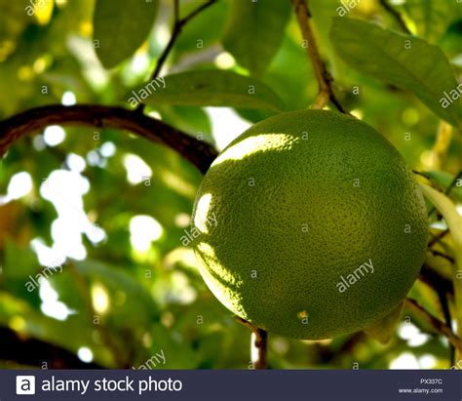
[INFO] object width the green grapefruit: 105 millimeters
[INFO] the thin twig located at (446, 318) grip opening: 4 millimeters
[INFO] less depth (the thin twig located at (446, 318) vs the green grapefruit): The green grapefruit
